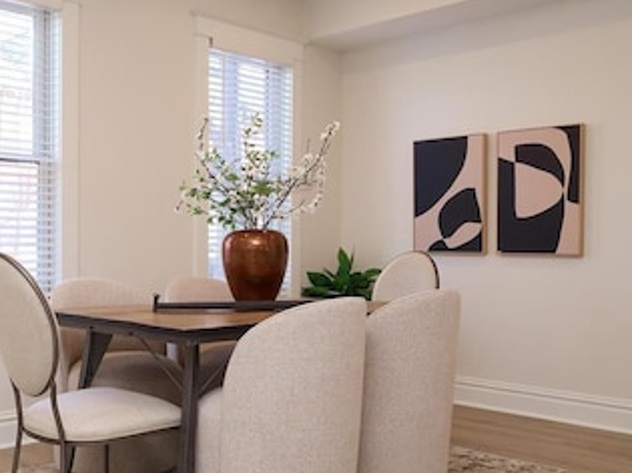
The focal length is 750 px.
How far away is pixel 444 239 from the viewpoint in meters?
5.13

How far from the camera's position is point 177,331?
7.28 ft

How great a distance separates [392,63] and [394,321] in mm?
3132

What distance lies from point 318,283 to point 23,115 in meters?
2.35

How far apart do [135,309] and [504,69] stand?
9.96 feet

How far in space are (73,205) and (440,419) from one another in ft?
7.17

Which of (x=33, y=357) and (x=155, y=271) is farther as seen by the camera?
(x=155, y=271)

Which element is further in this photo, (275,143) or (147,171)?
(275,143)

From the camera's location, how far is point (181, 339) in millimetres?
2224

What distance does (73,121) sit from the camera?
3879 mm

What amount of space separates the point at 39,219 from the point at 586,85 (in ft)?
10.4

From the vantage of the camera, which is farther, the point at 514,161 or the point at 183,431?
the point at 514,161

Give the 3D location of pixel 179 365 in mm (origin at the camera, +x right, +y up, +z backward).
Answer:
(-564, -534, -3038)

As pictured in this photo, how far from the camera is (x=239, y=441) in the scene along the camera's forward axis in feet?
7.37

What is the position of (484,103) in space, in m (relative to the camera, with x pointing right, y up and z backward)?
(1.05, 0.84, -5.00)

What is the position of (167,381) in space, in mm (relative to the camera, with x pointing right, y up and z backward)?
(-615, -602, -3038)

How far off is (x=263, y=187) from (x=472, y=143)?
2333mm

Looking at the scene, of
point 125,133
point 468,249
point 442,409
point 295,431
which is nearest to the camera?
point 295,431

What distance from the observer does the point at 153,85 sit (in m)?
4.34

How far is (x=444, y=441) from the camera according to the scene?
2936mm

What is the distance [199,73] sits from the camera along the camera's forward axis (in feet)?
15.1

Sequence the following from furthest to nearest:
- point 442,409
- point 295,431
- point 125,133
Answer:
1. point 125,133
2. point 442,409
3. point 295,431

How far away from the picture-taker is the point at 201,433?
2.35m
